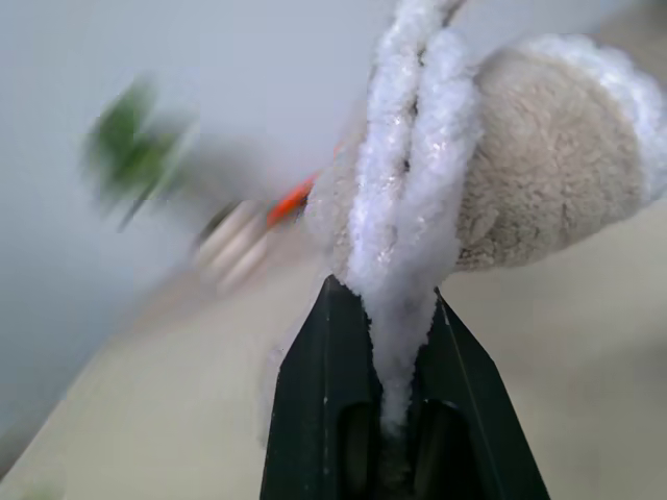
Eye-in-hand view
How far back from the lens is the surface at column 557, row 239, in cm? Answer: 8.7 centimeters.
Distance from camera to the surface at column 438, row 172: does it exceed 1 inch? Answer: Yes.
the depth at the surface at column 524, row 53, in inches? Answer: 3.7 inches.
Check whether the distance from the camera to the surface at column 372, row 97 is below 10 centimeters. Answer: Yes.
